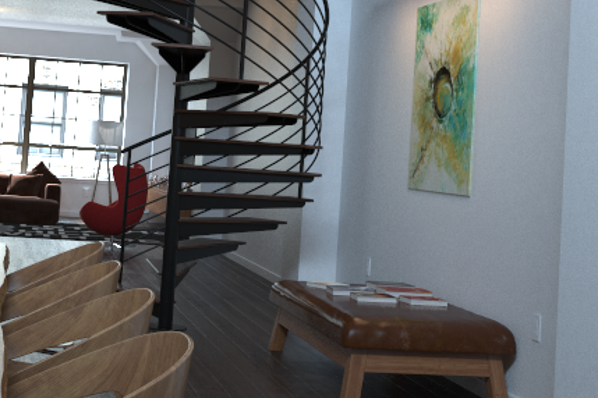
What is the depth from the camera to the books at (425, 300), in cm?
689.7
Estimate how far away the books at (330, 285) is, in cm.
743.2
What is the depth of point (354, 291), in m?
7.11
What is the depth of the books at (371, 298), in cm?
687.6
